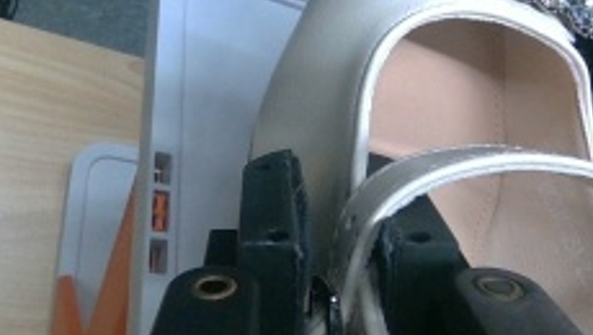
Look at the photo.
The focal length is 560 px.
How far does the camera sit from the spot at (29, 114)? [meters] Answer in a sentence. The distance between the lens and the spot at (29, 114) is 0.322 metres.
Now find how far the spot at (300, 73) is from the spot at (519, 34). [meters] Answer in a sentence. The actual distance between the spot at (519, 34) and the spot at (300, 73) is close to 0.078 metres.
Which one is deeper in the image, the spot at (504, 101) or the spot at (11, 112)? Answer in a sentence. Of the two, the spot at (11, 112) and the spot at (504, 101), the farther is the spot at (11, 112).
If I'm looking through this camera, how far away is the spot at (333, 135)? [meters] Answer in a sentence. The camera sees the spot at (333, 135) at a depth of 0.126 metres.
From the camera, how far is the spot at (300, 73)? [meters] Answer in a sentence. Relative to the camera, the spot at (300, 73) sits at a depth of 0.137 metres.
